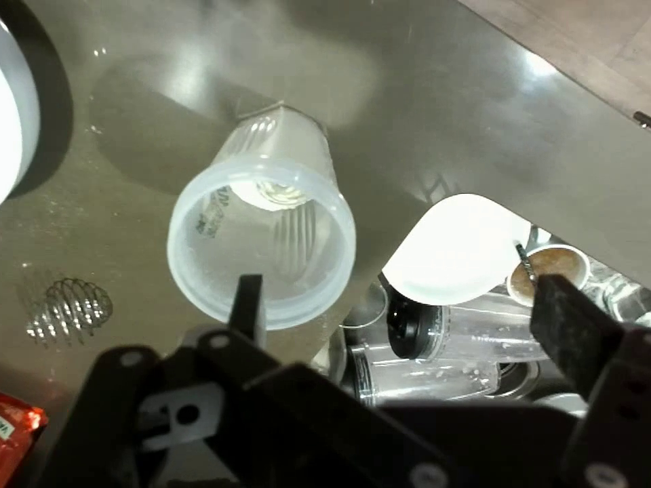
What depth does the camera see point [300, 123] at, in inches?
about 12.6 inches
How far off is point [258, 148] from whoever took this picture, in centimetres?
about 24.9 centimetres
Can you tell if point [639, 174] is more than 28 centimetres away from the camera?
yes
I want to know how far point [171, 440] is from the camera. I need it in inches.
about 4.5 inches
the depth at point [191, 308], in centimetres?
about 42.9 centimetres
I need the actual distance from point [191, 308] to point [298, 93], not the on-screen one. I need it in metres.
about 0.209 metres
